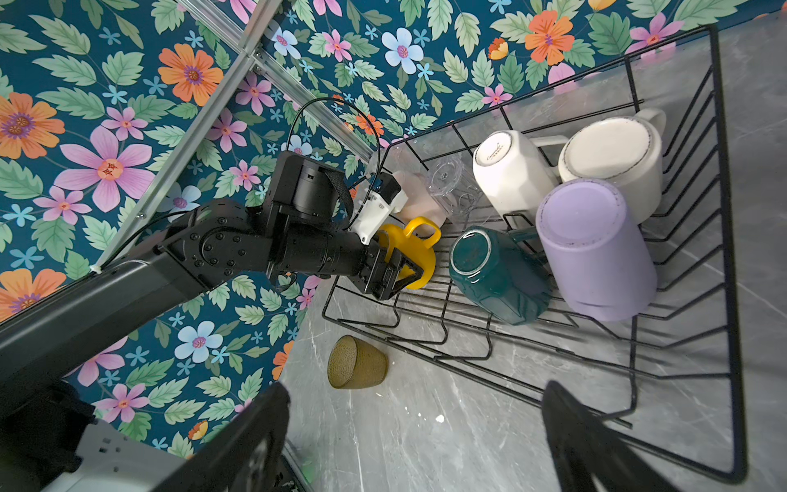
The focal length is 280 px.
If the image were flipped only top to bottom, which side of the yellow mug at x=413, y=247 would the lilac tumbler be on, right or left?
right
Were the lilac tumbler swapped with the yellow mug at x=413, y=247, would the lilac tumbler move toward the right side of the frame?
no
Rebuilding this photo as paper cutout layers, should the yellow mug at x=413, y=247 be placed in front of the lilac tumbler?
no
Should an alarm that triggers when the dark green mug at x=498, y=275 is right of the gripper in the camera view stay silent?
no
